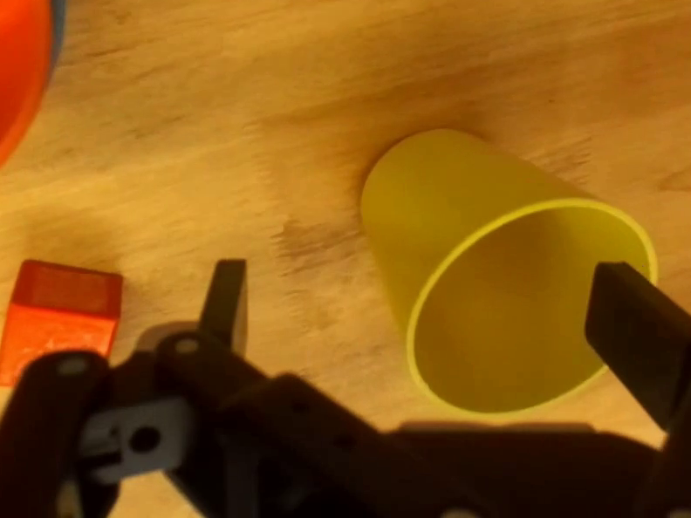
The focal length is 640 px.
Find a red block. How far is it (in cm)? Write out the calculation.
Position in the image: (58, 322)
Edge pixels: (5, 321), (113, 340)
Apparent size = √((113 − 5)² + (340 − 321)²) = 110 px
Physical size ≈ 3.6 cm
Distance = focal length × physical size / apparent size = 640 × 3.6 / 110 = 20.9 cm
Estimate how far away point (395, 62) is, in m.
0.23
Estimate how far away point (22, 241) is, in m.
0.23
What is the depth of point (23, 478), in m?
0.08
